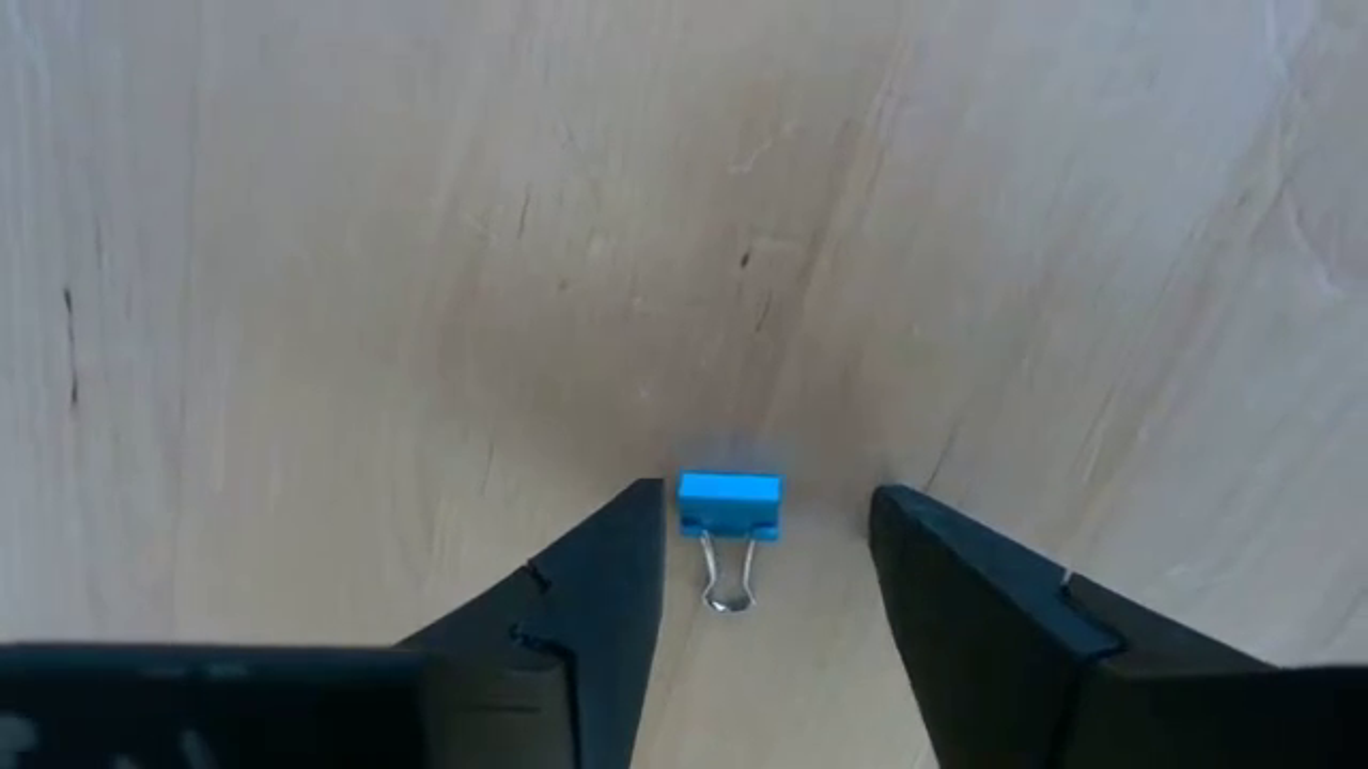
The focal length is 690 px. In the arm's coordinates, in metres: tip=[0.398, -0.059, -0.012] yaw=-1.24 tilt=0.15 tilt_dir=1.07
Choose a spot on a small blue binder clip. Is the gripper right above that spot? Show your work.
Small blue binder clip: pixel (732, 509)
Where the gripper would land: (754, 512)
Error right in the image ≈ -0.003 m
Error up in the image ≈ 0.004 m
Image right, in the arm's axes = (cos(yaw), sin(yaw)) = (cos(-1.24), sin(-1.24)) = (0.325, -0.946)
Image up, in the arm's axes = (-sin(yaw), cos(yaw)) = (0.946, 0.325)
Move = error right × image right + error up × image up = -0.003 × (0.325, -0.946) + 0.004 × (0.946, 0.325) = (0.003, 0.004) m
Goal = tip + move = (0.398, -0.059) + (0.003, 0.004) = (0.401, -0.055) m
Length of the move = √(0.003² + 0.004²) = 0.005 m
Lined up (within 0.02 m)? 0.005 < 0.02, so yes
